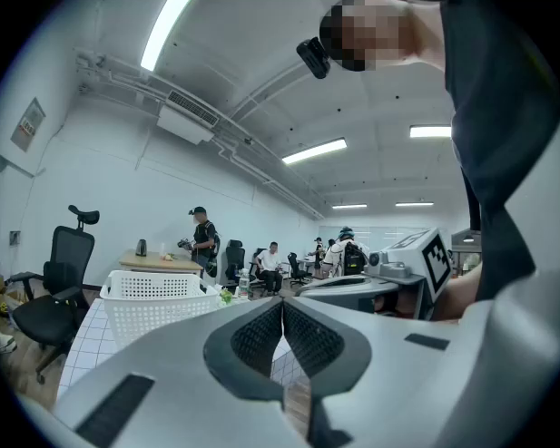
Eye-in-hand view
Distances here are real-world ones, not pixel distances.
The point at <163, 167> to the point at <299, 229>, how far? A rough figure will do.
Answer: 4.7 metres.
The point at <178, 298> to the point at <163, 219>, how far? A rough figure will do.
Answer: 2.5 metres.
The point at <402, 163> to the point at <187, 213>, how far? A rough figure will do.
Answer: 5.5 metres.
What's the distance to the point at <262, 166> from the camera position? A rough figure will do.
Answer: 3.5 metres.
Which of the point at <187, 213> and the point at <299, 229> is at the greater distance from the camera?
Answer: The point at <299, 229>.
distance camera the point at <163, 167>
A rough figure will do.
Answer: 2.0 metres.
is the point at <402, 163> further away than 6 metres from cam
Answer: No.
